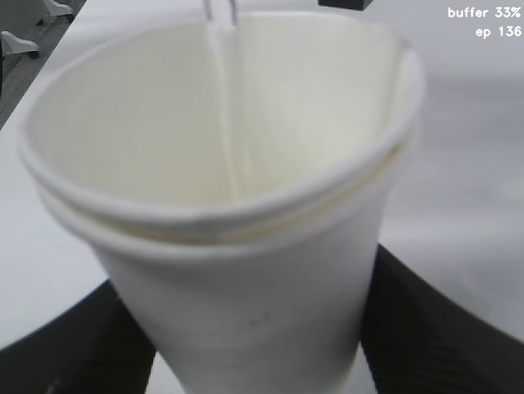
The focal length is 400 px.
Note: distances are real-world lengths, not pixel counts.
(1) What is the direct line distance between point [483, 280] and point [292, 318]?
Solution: 13.9 cm
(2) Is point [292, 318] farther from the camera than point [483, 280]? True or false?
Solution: False
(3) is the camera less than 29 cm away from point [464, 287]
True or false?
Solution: True
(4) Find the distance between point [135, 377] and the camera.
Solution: 9.2 cm
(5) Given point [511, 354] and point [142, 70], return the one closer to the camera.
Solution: Point [511, 354]
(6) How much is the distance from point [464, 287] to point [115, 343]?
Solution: 15.2 cm
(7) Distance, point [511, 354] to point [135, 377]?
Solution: 7.6 cm
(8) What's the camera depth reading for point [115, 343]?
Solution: 7.9 cm
